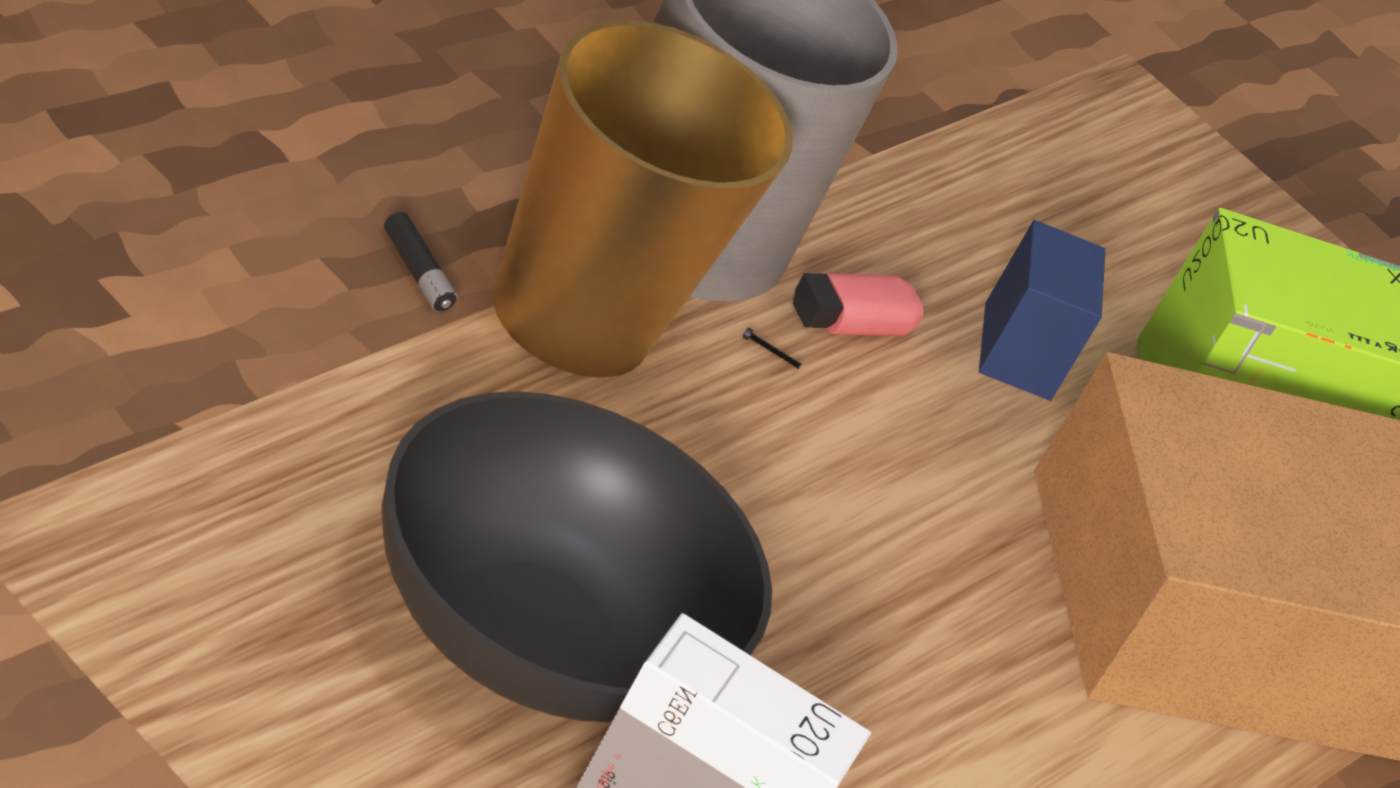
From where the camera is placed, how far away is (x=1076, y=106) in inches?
66.07

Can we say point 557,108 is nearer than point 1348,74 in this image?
Yes

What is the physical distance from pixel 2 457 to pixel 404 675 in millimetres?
153

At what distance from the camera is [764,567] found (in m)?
1.303

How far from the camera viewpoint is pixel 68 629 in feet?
4.010

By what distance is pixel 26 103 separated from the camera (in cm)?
140.5

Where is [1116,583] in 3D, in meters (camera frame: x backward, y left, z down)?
(-1.386, -0.152, 0.069)

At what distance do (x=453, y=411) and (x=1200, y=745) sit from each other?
1.019 ft

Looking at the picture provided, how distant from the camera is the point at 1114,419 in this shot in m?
1.417

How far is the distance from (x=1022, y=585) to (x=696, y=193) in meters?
0.205

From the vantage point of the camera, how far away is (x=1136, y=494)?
1386mm

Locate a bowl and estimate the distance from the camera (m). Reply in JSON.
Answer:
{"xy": [563, 548], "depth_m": 1.332}

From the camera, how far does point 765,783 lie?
118.5cm

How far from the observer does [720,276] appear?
1.467 m

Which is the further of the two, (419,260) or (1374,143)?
(1374,143)

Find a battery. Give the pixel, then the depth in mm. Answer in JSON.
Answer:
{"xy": [420, 261], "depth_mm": 1411}

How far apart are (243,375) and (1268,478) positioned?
383mm

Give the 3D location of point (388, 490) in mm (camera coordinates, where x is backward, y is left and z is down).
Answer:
(-1258, 103, 32)
